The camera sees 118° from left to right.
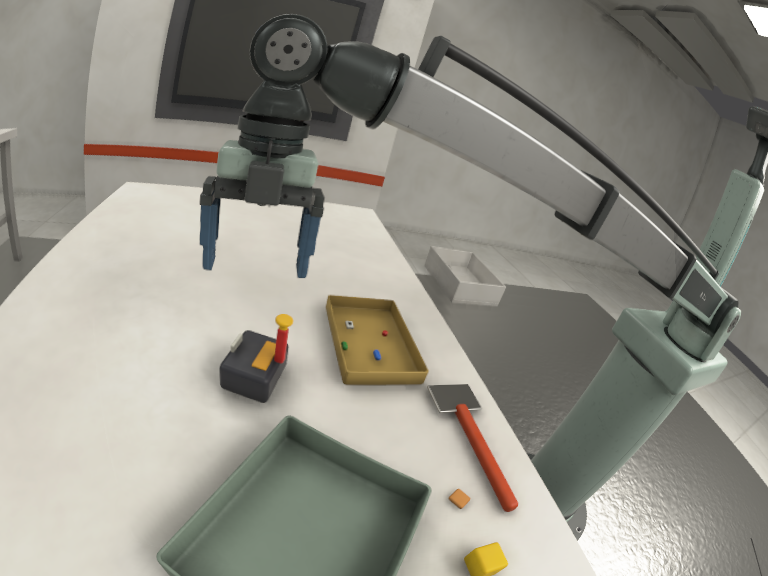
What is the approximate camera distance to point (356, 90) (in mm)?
292

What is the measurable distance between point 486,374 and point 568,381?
59.0cm

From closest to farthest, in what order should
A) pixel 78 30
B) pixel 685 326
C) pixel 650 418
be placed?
pixel 685 326 → pixel 650 418 → pixel 78 30

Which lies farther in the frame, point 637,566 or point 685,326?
point 637,566

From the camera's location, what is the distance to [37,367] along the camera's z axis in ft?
1.138

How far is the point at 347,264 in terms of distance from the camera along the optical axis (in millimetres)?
854

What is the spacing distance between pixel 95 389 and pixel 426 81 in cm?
52.5

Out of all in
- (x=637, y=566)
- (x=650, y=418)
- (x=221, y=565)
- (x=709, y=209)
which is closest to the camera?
(x=221, y=565)

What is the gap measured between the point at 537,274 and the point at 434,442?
343.0 cm

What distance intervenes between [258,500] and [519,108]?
3784 mm

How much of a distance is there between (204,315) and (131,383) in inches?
7.31

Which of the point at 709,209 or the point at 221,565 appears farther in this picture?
the point at 709,209

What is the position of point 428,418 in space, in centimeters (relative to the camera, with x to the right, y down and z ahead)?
(6.3, 18.5, 50.1)

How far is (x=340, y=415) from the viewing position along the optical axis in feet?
1.534

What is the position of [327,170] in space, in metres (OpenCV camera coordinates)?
(-0.352, -0.733, 2.221)

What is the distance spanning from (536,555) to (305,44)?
57.5 centimetres

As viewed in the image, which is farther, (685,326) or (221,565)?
(685,326)

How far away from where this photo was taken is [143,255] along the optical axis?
25.87 inches

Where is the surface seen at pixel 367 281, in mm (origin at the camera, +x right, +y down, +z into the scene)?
(-36, -14, 808)

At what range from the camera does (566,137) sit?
11.419 ft

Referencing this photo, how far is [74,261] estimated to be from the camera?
22.25 inches

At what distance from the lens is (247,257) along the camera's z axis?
0.763 meters

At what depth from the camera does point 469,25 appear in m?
2.659
